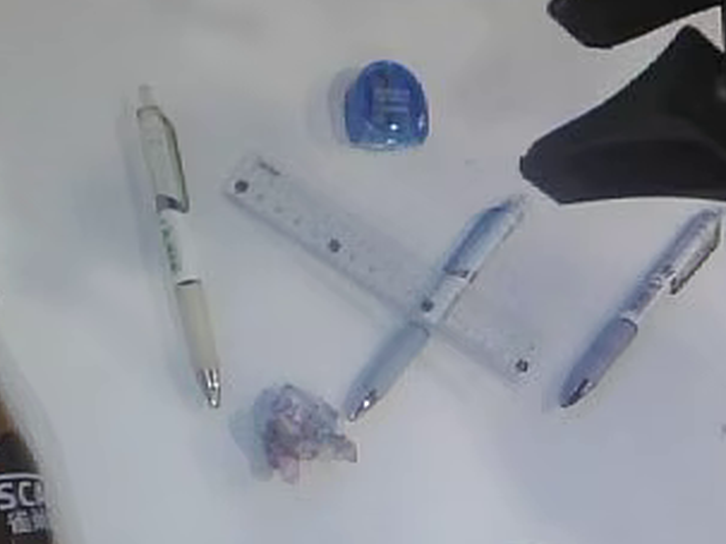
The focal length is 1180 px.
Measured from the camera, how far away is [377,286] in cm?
53.9

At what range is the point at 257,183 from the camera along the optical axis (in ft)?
1.765

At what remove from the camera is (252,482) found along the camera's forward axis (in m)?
0.489

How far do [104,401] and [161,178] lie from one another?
0.103m

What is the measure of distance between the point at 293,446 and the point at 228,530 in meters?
0.044

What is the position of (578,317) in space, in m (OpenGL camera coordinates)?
(0.102, -0.022, -0.580)

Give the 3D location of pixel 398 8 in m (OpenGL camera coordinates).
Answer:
(0.017, 0.131, -0.603)

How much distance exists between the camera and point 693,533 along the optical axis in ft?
1.847

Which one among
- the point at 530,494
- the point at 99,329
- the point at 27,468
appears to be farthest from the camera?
the point at 530,494

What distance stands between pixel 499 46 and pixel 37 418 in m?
0.306

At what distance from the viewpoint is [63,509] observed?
45.5 centimetres

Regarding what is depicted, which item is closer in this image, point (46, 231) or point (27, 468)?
point (27, 468)

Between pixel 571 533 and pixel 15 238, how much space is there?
27.7cm

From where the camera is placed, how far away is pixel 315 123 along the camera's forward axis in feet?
1.841

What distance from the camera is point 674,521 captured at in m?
0.561

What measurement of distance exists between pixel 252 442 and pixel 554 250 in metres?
0.185

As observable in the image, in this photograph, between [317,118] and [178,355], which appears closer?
[178,355]

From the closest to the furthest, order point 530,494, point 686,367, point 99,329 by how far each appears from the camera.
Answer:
1. point 99,329
2. point 530,494
3. point 686,367

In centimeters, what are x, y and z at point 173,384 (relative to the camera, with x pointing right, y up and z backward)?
(-8.0, -4.7, -49.0)

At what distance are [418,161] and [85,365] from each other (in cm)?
19.4

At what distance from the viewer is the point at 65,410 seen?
1.538 ft

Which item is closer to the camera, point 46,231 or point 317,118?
point 46,231

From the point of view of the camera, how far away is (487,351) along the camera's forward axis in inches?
21.57
